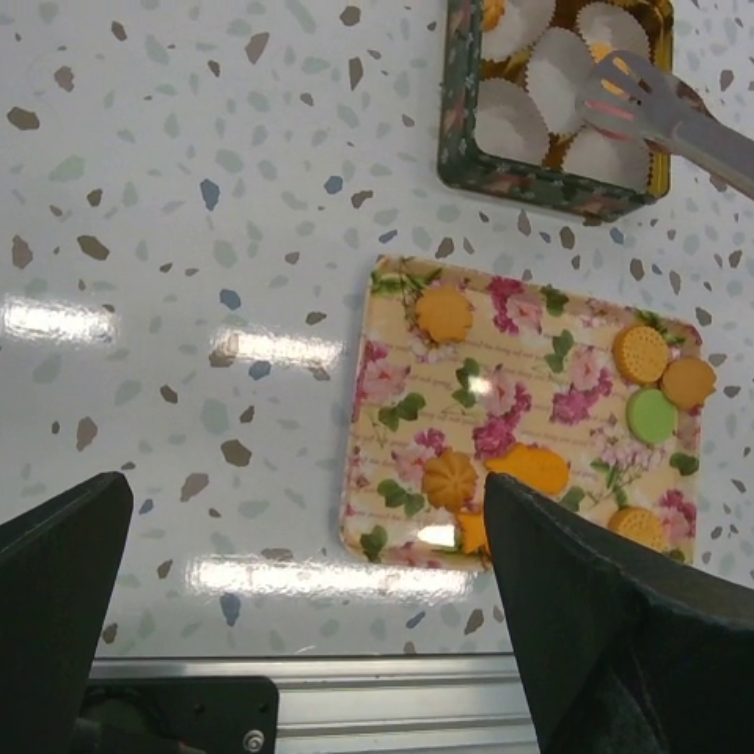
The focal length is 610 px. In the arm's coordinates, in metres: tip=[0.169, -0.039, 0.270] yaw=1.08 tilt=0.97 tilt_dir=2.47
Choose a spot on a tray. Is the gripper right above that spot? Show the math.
Tray: at (533, 377)
Spot straight below the gripper: (215, 460)
Offset right in the picture ≈ 0.236 m
Offset up in the picture ≈ 0.061 m
Picture right, in the arm's axes = (cos(yaw), sin(yaw)) = (cos(1.08), sin(1.08)) = (0.471, 0.882)
Picture up, in the arm's axes = (-sin(yaw), cos(yaw)) = (-0.882, 0.471)
Move = offset right × picture right + offset up × picture up = 0.236 × (0.471, 0.882) + 0.061 × (-0.882, 0.471) = (0.057, 0.237) m
New position = tip + move = (0.169, -0.039) + (0.057, 0.237) = (0.226, 0.198) m
Length of the move = √(0.057² + 0.237²) = 0.244 m
Lined up (within 0.02 m)? 0.244 ≥ 0.02, so no
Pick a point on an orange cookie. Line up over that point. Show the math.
Orange cookie: at (640, 349)
Spot straight below the gripper: (215, 460)
Offset right in the picture ≈ 0.330 m
Offset up in the picture ≈ 0.085 m
Picture right, in the arm's axes = (cos(yaw), sin(yaw)) = (cos(1.08), sin(1.08)) = (0.471, 0.882)
Picture up, in the arm's axes = (-sin(yaw), cos(yaw)) = (-0.882, 0.471)
Move = offset right × picture right + offset up × picture up = 0.330 × (0.471, 0.882) + 0.085 × (-0.882, 0.471) = (0.080, 0.331) m
New position = tip + move = (0.169, -0.039) + (0.080, 0.331) = (0.249, 0.292) m
Length of the move = √(0.080² + 0.331²) = 0.341 m
Already lined up (within 0.02 m)? 0.341 ≥ 0.02, so no
